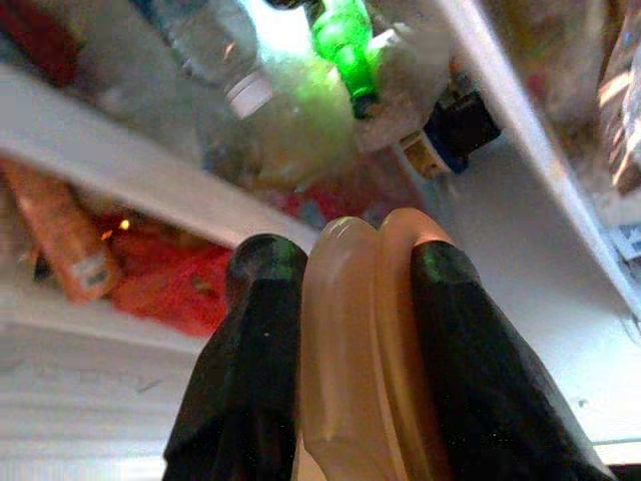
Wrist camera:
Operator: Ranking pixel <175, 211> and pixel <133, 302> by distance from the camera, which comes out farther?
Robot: My answer is pixel <133, 302>.
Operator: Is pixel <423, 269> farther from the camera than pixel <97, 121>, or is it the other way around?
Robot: That would be pixel <97, 121>.
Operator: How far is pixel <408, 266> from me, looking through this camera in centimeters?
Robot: Roughly 8.5 cm.
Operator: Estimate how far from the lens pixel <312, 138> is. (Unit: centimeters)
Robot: It's roughly 41.6 cm from the lens.
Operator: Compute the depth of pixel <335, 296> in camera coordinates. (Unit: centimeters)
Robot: Somewhere near 7.7 cm.
